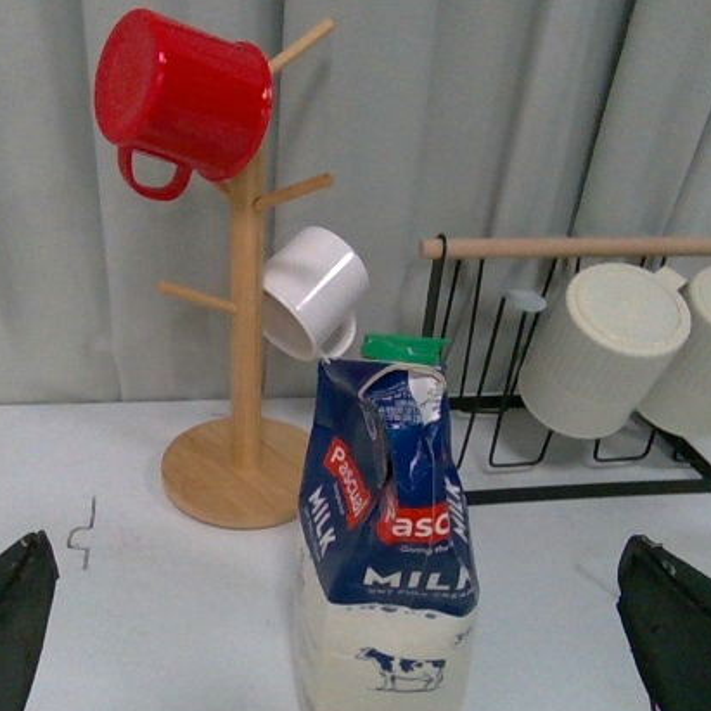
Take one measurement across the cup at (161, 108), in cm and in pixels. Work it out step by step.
Real size ≈ 9.0 cm
Endpoints: (96, 87), (262, 141)
Size in pixels = √((262 − 96)² + (141 − 87)²) = 175 px
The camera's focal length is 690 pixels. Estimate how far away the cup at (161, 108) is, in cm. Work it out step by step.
Distance = focal length × real size / size in pixels = 690 × 9.0 / 175 = 35.5 cm
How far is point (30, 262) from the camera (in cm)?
50.9
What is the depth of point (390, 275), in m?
0.544
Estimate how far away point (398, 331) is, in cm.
57.8
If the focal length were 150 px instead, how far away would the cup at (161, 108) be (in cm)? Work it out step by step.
Distance = focal length × real size / size in pixels = 150 × 9.0 / 175 = 7.7 cm
